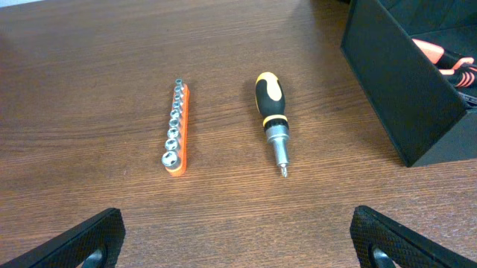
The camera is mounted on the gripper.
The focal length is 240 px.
Quick check: width of the yellow-and-black screwdriver at (269, 92) in mm? Just the number.
Answer:
24
How far into the scene is the yellow-and-black screwdriver at (269, 92), counting from the camera in mm? Just the number.
Answer:
248
